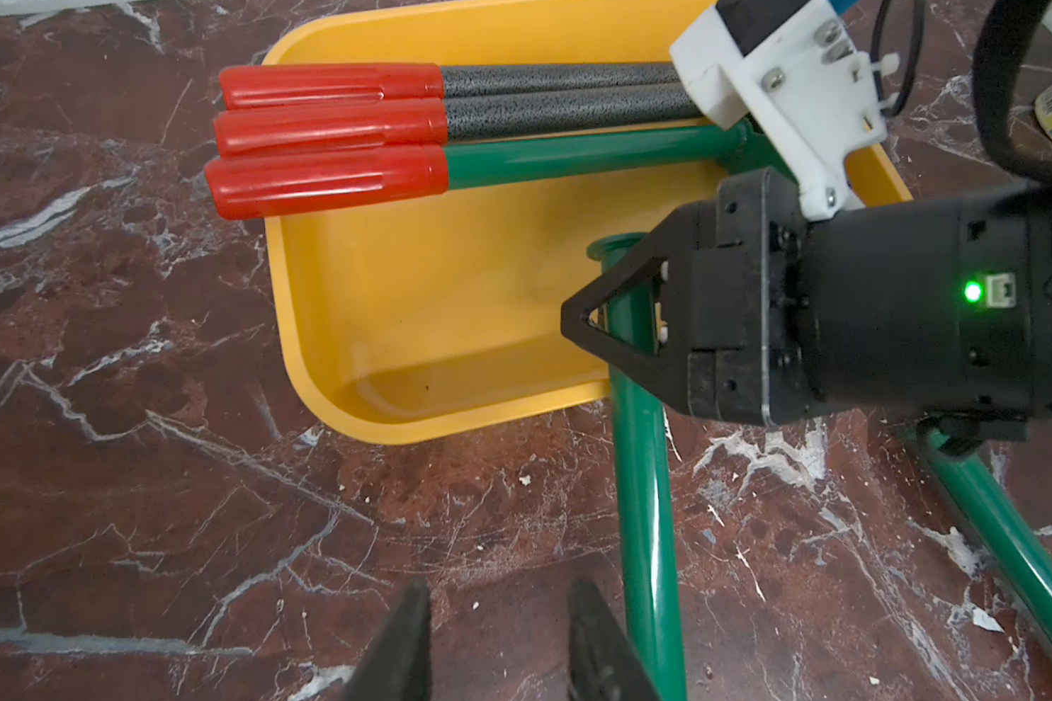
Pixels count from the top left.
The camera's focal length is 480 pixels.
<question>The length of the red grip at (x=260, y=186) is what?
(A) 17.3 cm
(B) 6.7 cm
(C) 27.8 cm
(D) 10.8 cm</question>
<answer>D</answer>
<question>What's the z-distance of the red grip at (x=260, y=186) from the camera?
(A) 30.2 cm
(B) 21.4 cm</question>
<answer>B</answer>
